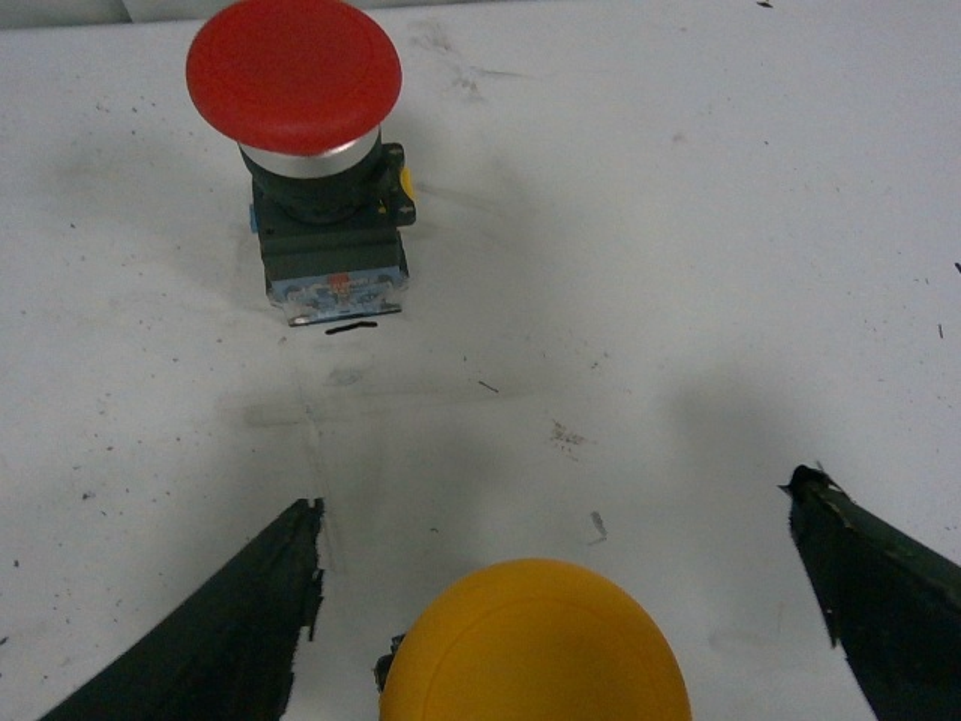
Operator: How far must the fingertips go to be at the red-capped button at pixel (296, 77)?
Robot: about 88 millimetres
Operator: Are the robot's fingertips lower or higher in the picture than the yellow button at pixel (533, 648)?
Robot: higher
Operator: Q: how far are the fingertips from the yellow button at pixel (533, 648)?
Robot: about 31 millimetres
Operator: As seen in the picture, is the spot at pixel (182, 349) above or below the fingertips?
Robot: above
